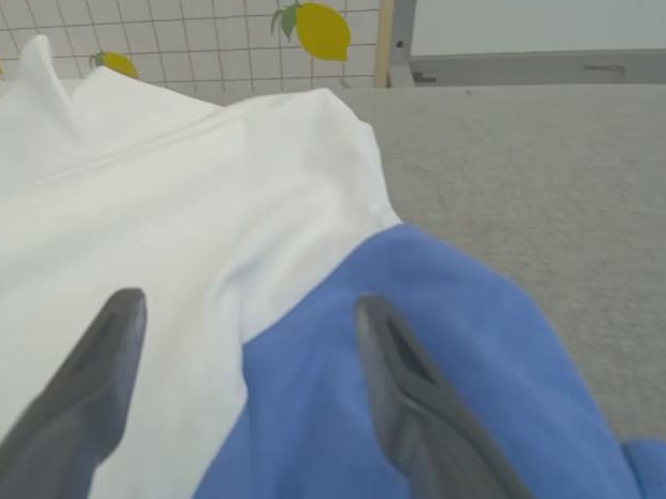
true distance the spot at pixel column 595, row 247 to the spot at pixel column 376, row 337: 18.4cm
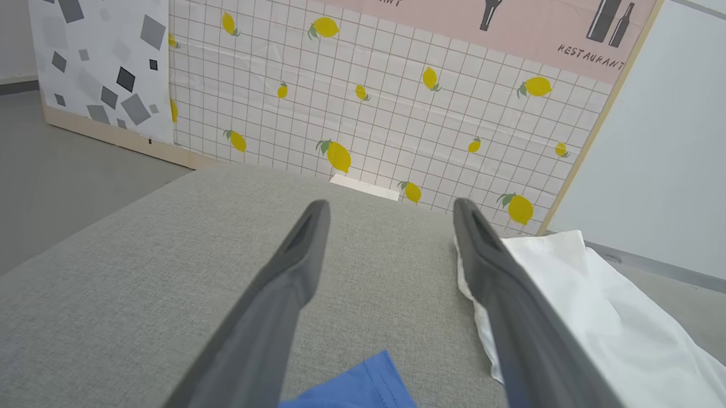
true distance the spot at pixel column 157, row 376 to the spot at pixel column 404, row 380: 16.4cm
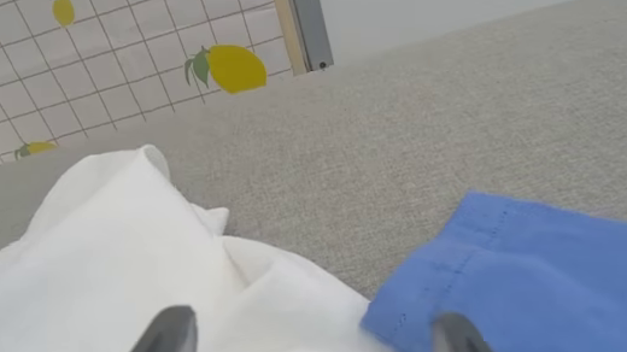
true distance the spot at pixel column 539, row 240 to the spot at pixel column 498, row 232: 1.5cm
